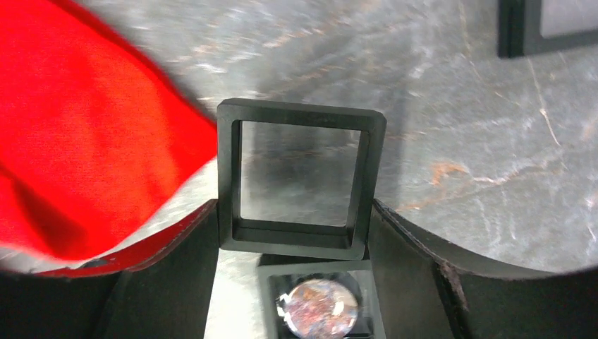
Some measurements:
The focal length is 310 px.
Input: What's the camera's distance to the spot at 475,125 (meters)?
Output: 0.157m
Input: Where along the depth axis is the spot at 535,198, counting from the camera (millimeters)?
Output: 166mm
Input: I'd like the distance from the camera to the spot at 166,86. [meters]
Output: 0.158m
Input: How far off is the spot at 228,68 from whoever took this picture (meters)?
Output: 0.157m
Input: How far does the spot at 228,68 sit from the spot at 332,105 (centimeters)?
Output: 5.7cm
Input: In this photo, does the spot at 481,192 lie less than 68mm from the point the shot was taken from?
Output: no
